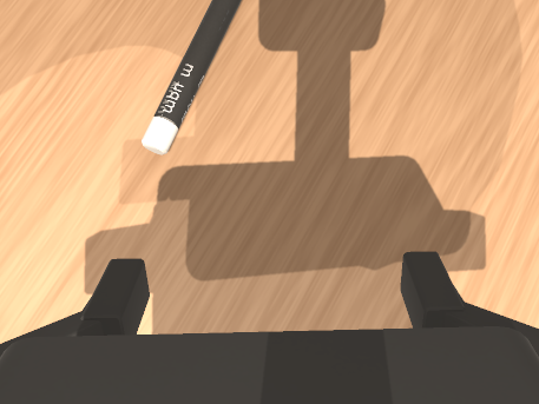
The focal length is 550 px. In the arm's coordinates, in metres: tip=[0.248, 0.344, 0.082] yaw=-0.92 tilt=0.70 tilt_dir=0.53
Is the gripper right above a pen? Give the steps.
Pen: pixel (204, 44)
Spot straight below the gripper: (264, 290)
Error right in the picture ~ -0.021 m
Error up in the picture ~ 0.088 m
Picture right, in the arm's axes = (cos(yaw), sin(yaw)) = (cos(-0.92), sin(-0.92)) = (0.606, -0.796)
Picture up, in the arm's axes = (-sin(yaw), cos(yaw)) = (0.796, 0.606)
Move = error right * picture right + error up * picture up = -0.021 * (0.606, -0.796) + 0.088 * (0.796, 0.606) = (0.057, 0.070) m
Target = tip + move = (0.248, 0.344) + (0.057, 0.070) = (0.305, 0.414) m
Length of the move = sqrt(0.057**2 + 0.070**2) = 0.090 m
Lined up (within 0.02 m)? 0.090 >= 0.02, so no
